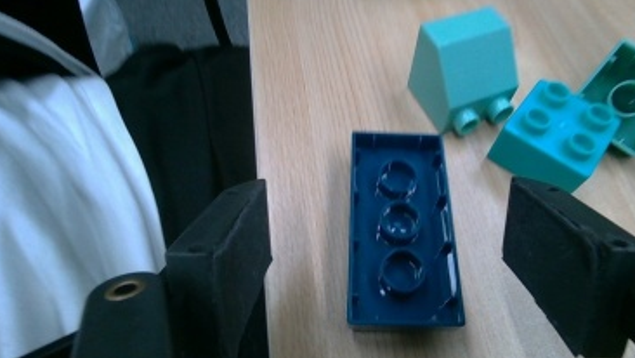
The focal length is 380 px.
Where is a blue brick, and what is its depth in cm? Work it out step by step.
Location: (556, 136)
Opposite edges: (514, 113), (599, 159)
Apparent span = √((599 − 514)² + (159 − 113)²) = 97 px
True span ≈ 3.1 cm
Depth = focal length × true span ÷ apparent span = 380 × 3.1 ÷ 97 = 12.1 cm
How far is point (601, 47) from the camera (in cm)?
18.2
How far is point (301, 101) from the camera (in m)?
0.156
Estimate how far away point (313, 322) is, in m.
0.112
